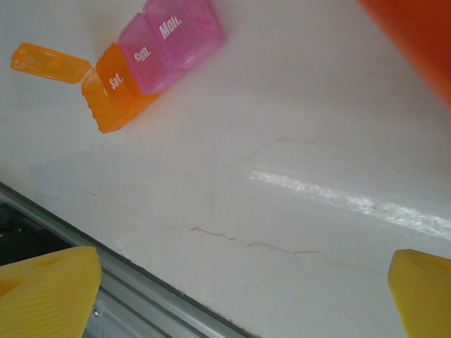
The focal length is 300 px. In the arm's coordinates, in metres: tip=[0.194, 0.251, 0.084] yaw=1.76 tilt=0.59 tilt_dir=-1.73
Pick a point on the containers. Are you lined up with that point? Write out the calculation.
Containers: pixel (155, 54)
Going straight down, the gripper lands at: (317, 191)
Offset right in the picture ≈ -0.088 m
Offset up in the picture ≈ 0.068 m
Picture right, in the arm's axes = (cos(yaw), sin(yaw)) = (cos(1.76), sin(1.76)) = (-0.188, 0.982)
Picture up, in the arm's axes = (-sin(yaw), cos(yaw)) = (-0.982, -0.188)
Move = offset right · picture right + offset up · picture up = -0.088 · (-0.188, 0.982) + 0.068 · (-0.982, -0.188) = (-0.050, -0.099) m
Goal = tip + move = (0.194, 0.251) + (-0.050, -0.099) = (0.144, 0.152) m
Distance to move = √((-0.050)² + (-0.099)²) = 0.111 m
Lined up (within 0.02 m)? 0.111 ≥ 0.02, so no
